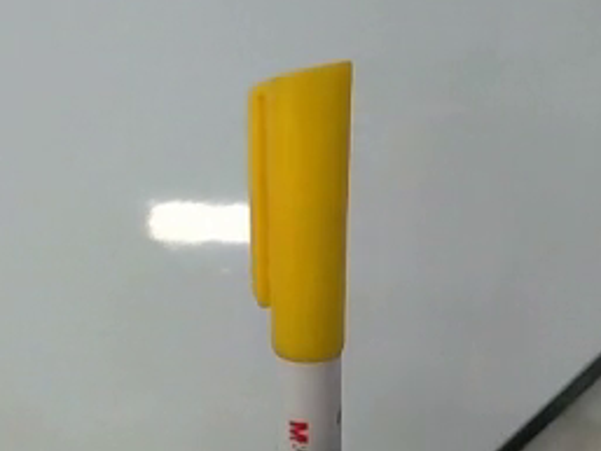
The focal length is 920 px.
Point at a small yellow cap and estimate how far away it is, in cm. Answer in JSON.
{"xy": [295, 110], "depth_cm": 11.9}
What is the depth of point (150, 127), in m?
0.283
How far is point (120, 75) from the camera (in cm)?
28.0
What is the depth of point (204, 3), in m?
0.273
